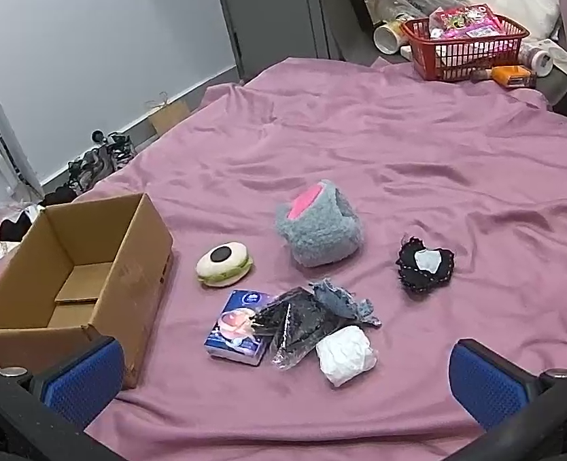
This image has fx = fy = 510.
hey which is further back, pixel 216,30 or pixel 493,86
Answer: pixel 216,30
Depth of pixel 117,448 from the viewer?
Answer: 41.1 cm
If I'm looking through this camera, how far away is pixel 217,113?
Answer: 82.3 cm
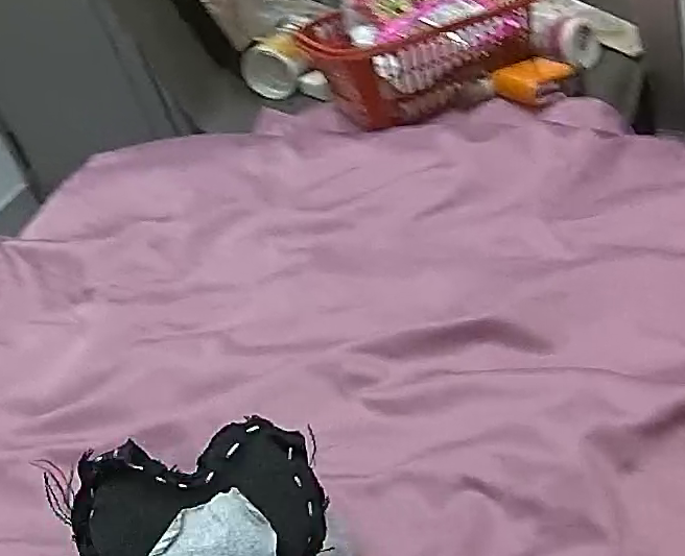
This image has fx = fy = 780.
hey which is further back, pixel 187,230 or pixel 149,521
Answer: pixel 187,230
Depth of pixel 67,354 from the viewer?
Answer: 51.0 cm
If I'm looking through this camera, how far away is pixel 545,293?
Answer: 42.2 cm
